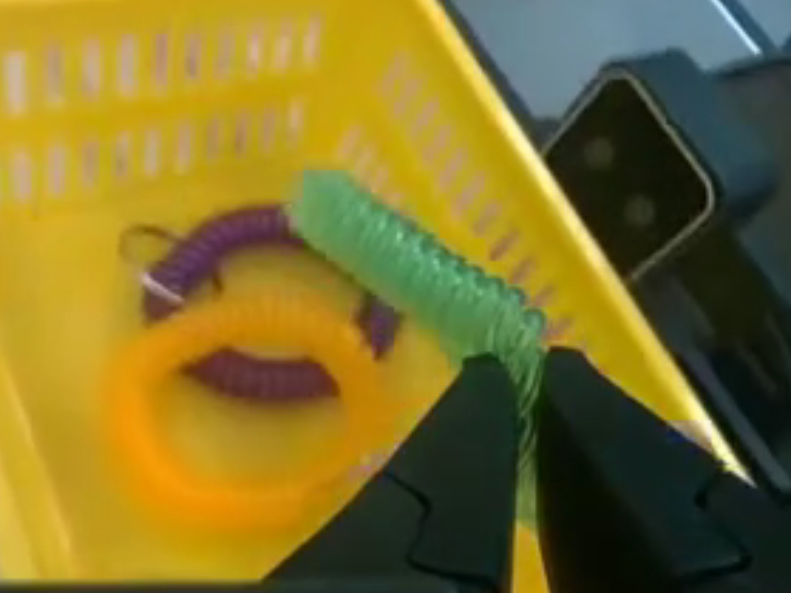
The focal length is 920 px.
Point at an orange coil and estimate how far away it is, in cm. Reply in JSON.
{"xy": [233, 322], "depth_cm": 18.5}
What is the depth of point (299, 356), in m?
0.195
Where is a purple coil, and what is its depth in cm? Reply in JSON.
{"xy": [253, 378], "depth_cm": 18.8}
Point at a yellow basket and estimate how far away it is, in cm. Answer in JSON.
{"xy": [89, 109], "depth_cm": 18.7}
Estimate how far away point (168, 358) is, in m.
0.179
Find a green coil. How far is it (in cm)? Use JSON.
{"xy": [469, 307], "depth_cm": 11.5}
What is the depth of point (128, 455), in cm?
17.2
